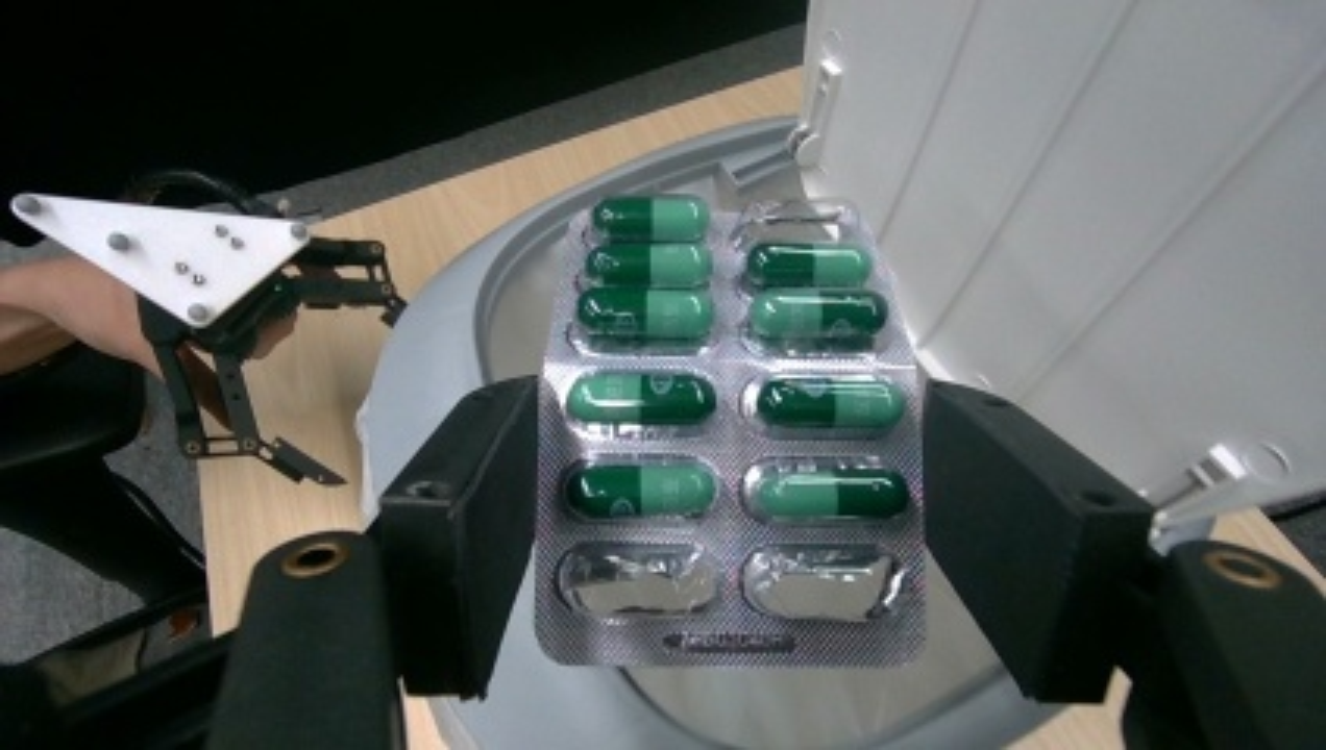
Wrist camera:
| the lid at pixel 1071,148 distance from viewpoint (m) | 0.143 |
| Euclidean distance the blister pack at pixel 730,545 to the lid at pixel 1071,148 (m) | 0.120 |
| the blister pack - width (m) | 0.049 |
